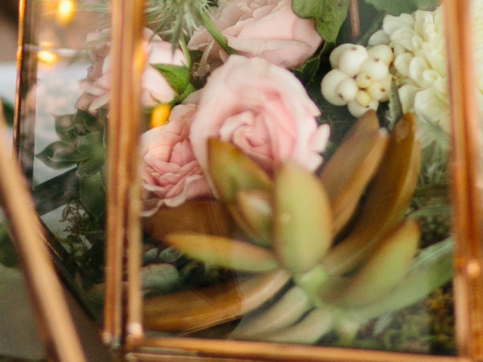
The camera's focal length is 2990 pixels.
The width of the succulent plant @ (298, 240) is 81 millimetres.
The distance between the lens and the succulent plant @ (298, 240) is 831 millimetres.
